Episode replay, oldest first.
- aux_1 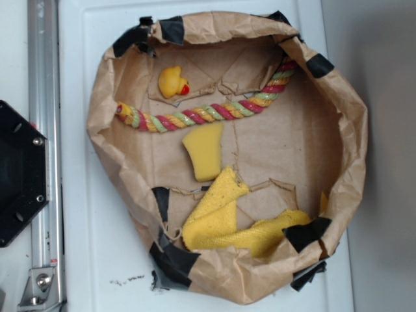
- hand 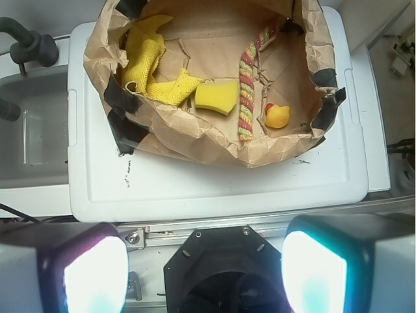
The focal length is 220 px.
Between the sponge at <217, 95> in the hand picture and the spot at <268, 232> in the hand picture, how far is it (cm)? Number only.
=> 21.5
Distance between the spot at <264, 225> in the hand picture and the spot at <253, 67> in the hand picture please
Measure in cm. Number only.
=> 23.6
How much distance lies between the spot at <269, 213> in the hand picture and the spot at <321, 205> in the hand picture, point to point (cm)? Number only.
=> 8.2
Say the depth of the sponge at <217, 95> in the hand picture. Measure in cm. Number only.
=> 30.2
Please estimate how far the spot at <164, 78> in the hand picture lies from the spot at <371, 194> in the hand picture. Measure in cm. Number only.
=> 37.9
